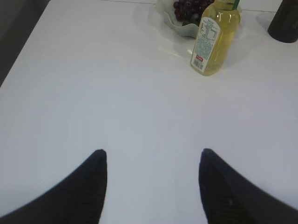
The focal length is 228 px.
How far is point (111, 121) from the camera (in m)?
0.393
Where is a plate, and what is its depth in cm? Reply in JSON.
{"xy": [167, 19], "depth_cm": 53.6}
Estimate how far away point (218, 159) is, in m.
0.105
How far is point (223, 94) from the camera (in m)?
0.445
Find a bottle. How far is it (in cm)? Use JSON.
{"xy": [214, 38], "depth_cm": 40.4}
